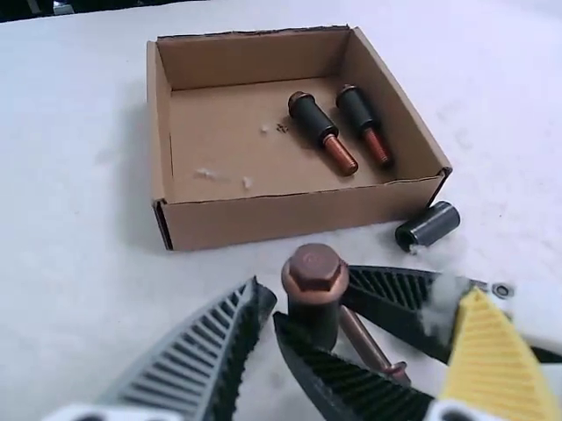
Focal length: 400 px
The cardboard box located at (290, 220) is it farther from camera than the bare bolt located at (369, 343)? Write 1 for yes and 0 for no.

1

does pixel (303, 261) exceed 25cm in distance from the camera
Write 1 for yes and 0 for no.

0

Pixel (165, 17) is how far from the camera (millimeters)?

380mm

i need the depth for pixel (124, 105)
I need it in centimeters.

29.8cm

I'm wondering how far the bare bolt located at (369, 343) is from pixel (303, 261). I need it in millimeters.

85mm

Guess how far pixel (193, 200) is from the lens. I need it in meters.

0.238m

